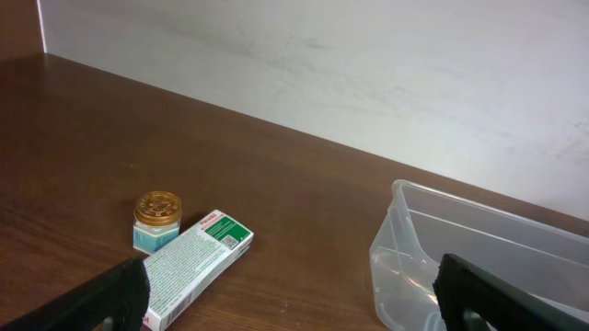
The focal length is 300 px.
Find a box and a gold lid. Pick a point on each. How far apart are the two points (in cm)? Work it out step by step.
Box: pixel (185, 266), depth ≈ 24.8 cm
Gold lid: pixel (158, 206), depth ≈ 26.7 cm
Offset in the image plane ≈ 5.6 cm
Depth offset = 26.7 - 24.8 = 1.9 cm
Straight-line distance = sqrt(offset in the image plane^2 + depth offset^2) = sqrt(5.6^2 + 1.9^2) = 5.9 cm
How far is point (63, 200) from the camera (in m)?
0.306
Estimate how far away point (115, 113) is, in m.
0.487
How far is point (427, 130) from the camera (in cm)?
61.2
